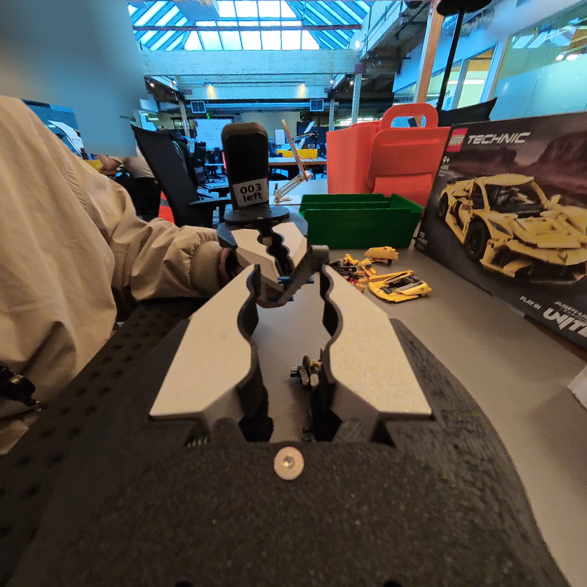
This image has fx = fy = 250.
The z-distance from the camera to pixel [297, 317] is 38.5 centimeters.
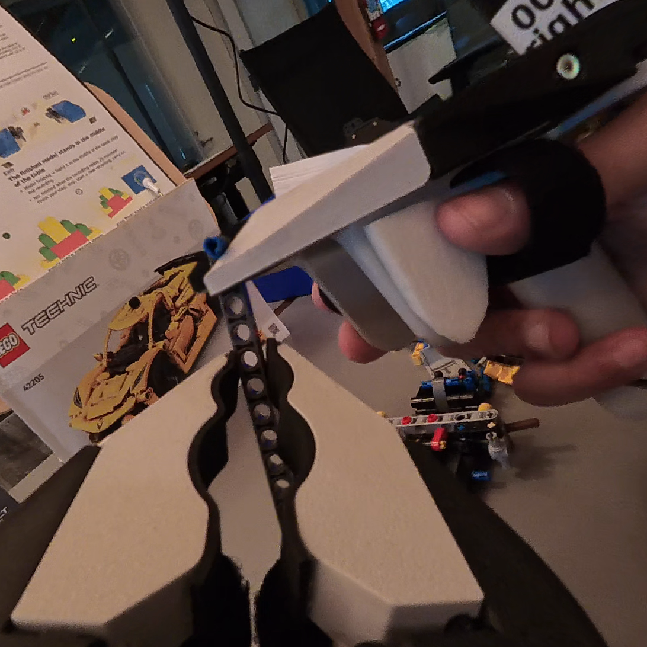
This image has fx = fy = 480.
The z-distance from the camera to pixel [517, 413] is 29.7 centimeters.
